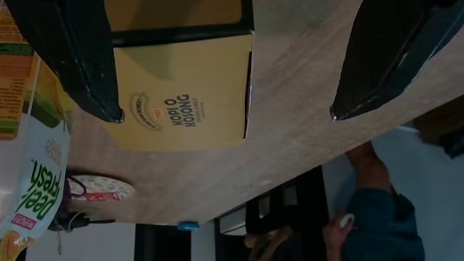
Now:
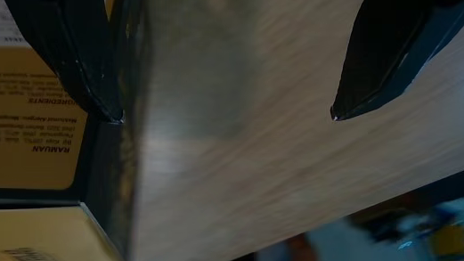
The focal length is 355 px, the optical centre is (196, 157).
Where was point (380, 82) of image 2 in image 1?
on the gripper
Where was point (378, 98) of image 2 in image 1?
on the gripper
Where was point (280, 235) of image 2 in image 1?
[353, 142]
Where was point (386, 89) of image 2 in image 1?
on the gripper
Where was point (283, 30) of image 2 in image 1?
out of view
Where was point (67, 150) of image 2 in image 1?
moved
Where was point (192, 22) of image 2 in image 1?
out of view
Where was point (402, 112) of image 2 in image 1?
out of view
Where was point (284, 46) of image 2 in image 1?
out of view
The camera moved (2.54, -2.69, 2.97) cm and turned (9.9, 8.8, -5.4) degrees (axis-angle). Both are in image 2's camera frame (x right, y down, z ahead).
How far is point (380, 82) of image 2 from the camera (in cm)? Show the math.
Match in image 1: it moves with the camera, so can't triangulate
Depth ~ 8.5 cm
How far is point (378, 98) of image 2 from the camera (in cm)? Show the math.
Match in image 1: it moves with the camera, so can't triangulate
Depth ~ 9.1 cm
